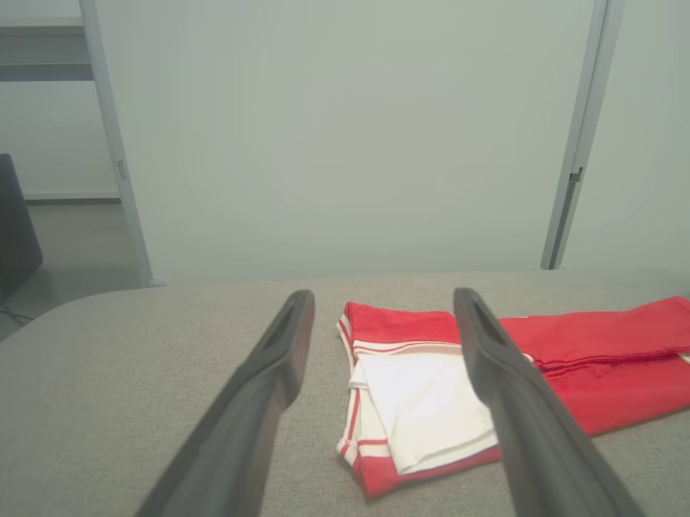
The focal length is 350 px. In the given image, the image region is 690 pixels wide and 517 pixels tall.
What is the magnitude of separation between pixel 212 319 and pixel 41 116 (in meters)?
3.032

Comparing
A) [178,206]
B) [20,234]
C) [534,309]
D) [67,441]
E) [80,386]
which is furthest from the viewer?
[20,234]

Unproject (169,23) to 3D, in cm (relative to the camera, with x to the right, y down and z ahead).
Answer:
(-31.0, -41.8, 67.0)

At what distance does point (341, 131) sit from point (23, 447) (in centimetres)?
66.5

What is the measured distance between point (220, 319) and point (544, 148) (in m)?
0.767

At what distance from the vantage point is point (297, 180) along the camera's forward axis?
778 millimetres

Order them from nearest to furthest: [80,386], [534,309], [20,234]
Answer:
[80,386] → [534,309] → [20,234]

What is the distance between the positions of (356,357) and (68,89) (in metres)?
3.035

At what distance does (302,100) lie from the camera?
72.3cm

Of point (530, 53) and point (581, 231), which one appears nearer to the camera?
point (530, 53)

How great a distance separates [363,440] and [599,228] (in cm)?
91.9

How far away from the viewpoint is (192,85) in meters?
0.708

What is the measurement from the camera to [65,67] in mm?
755

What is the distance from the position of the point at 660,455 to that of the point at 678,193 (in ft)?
3.064

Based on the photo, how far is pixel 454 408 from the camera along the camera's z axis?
24.9cm

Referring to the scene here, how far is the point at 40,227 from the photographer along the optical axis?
7.197 feet

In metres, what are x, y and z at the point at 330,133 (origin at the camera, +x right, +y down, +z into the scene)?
(-0.027, -0.256, 0.747)

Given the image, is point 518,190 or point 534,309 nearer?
point 534,309

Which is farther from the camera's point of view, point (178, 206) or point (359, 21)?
point (178, 206)

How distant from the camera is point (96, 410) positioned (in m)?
0.295

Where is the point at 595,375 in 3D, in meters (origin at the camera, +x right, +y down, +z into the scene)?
(0.224, 0.105, 0.284)

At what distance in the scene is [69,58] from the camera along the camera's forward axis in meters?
0.752

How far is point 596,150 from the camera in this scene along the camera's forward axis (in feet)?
2.532
